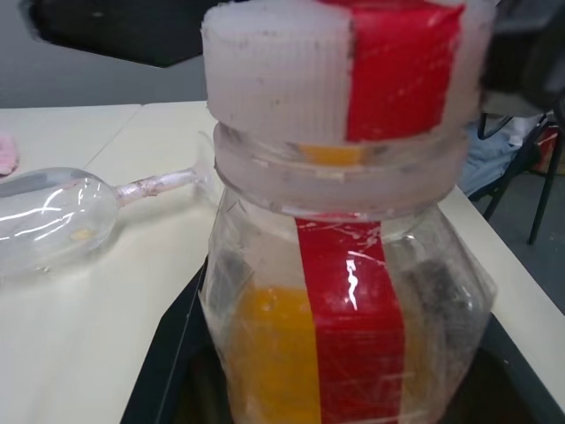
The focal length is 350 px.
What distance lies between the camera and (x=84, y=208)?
0.847 feet

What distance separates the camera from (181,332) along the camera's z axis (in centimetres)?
6.4

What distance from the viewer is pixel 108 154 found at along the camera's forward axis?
1.406 ft

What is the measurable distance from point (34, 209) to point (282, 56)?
261mm

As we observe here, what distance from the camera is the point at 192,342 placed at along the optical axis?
0.201ft

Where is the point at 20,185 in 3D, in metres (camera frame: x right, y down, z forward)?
(-0.191, -0.021, 0.250)

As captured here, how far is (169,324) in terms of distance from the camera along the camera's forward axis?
66 mm

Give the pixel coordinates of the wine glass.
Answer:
[52, 221]

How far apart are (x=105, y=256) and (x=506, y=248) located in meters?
0.31

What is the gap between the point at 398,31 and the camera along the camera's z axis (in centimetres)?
5.1

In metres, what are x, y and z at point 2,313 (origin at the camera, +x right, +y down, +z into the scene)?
(-0.185, 0.064, 0.227)

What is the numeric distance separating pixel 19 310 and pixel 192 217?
0.14m

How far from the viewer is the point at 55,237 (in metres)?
0.25

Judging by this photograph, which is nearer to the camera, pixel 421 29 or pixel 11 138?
pixel 421 29

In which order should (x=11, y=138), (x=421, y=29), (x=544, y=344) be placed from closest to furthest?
(x=421, y=29) → (x=544, y=344) → (x=11, y=138)

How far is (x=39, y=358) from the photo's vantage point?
0.656 ft

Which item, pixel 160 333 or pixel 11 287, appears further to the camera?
pixel 11 287

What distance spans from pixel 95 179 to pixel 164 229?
66 millimetres
